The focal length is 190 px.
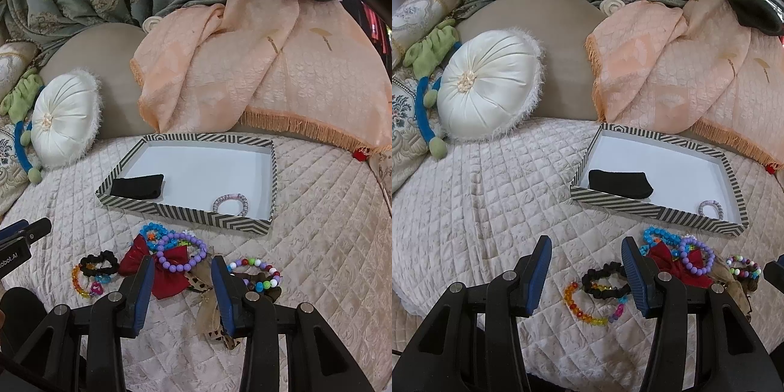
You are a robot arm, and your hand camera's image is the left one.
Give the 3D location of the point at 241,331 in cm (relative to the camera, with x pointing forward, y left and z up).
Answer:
(5.9, -2.0, -5.4)

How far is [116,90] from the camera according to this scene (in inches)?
20.96

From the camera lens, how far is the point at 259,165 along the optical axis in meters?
0.378

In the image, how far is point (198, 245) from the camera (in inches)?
10.16

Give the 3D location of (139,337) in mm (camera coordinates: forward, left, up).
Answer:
(174, 67, -176)

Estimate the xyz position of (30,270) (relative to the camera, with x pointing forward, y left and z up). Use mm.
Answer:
(258, 354, -152)

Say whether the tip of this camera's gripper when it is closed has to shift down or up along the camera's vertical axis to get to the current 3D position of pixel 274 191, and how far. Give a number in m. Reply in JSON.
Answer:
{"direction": "up", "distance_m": 0.058}

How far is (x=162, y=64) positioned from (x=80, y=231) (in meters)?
0.469

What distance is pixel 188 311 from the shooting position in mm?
196

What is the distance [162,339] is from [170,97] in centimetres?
53.7

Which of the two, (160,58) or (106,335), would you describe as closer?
(106,335)

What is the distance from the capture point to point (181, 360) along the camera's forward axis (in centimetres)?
15.2

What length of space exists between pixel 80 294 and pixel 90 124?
50.7cm

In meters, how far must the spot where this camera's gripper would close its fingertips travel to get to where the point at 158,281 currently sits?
0.109

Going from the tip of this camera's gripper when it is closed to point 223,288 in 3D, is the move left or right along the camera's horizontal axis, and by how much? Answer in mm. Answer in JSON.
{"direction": "right", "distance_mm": 25}

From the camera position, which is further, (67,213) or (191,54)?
(191,54)

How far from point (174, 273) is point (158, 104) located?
18.22 inches

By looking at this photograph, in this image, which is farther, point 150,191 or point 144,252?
point 150,191

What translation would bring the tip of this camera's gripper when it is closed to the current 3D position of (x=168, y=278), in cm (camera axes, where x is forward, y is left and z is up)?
(8.9, 2.3, -5.3)

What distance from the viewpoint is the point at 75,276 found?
0.782ft

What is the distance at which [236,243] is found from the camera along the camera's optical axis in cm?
26.1

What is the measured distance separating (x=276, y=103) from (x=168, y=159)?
309 millimetres

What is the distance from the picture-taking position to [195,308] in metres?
0.199

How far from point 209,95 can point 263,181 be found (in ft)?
0.895

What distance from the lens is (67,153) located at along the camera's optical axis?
0.504 metres

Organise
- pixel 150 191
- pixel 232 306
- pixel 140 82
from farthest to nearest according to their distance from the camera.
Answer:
pixel 140 82, pixel 150 191, pixel 232 306

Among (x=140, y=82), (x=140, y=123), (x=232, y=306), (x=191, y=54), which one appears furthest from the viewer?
(x=140, y=123)
